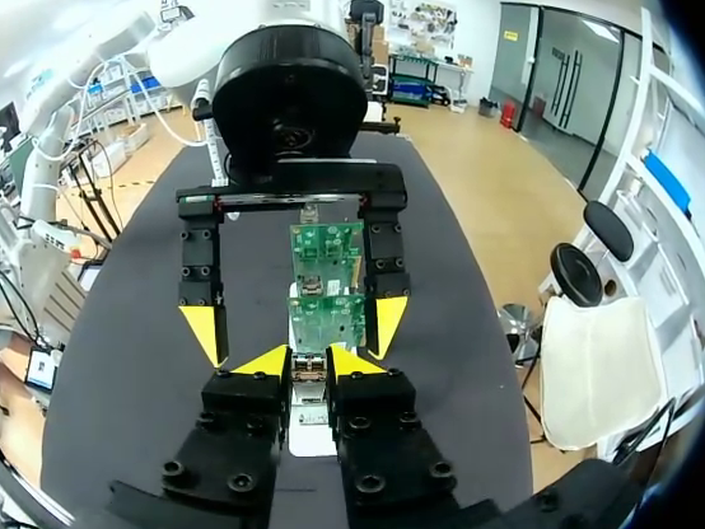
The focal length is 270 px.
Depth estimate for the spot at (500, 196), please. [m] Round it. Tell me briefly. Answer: Maybe 1.9 meters.
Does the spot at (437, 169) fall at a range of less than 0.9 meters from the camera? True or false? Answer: False
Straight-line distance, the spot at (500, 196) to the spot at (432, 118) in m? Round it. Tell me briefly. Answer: Estimated: 1.6 meters.
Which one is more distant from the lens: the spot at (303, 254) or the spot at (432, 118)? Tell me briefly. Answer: I think the spot at (432, 118).
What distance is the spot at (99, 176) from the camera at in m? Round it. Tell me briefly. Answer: The depth is 1.8 meters.
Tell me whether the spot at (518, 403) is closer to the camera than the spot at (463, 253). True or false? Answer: True
